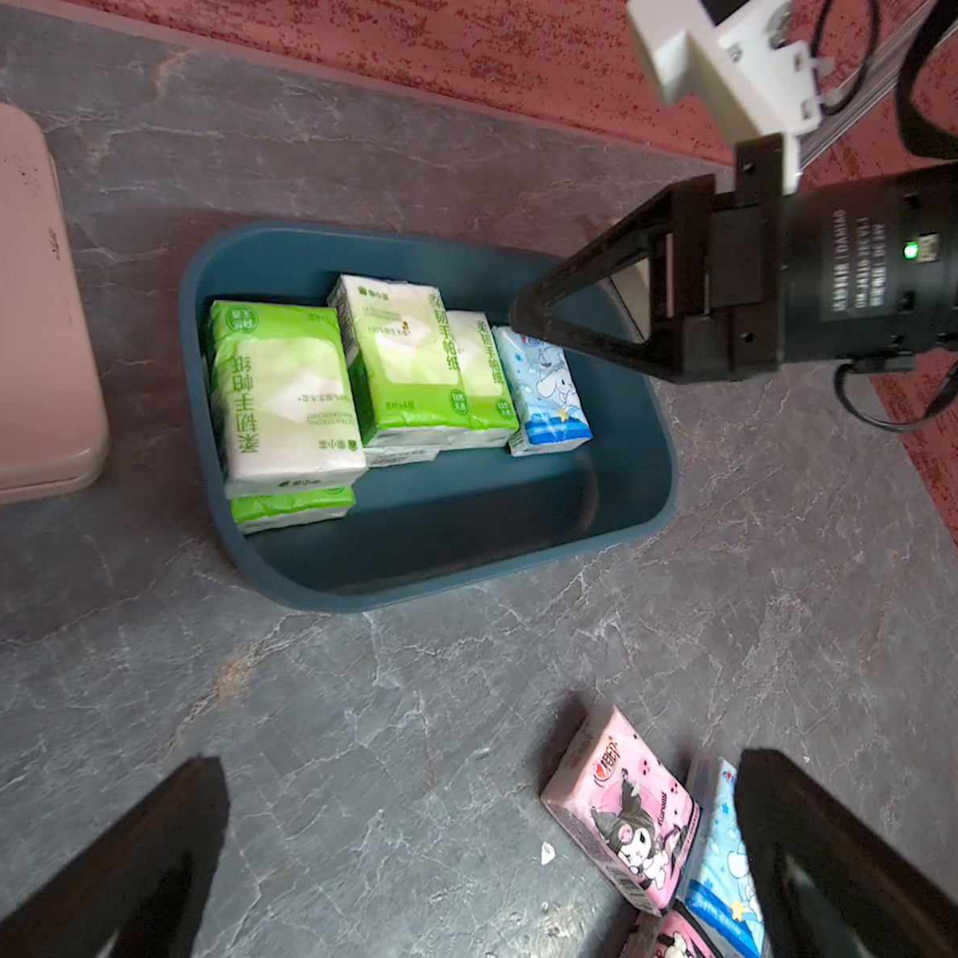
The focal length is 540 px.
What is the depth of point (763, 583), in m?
0.41
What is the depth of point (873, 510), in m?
0.53
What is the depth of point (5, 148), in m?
0.23
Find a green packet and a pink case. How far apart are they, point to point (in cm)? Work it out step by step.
Green packet: at (395, 330), depth ≈ 25.3 cm
Pink case: at (613, 796), depth ≈ 25.8 cm
Offset across the image ≈ 23.2 cm
Depth offset = 25.8 - 25.3 = 0.5 cm
Distance = sqrt(offset across the image^2 + depth offset^2) = sqrt(23.2^2 + 0.5^2) = 23.2 cm
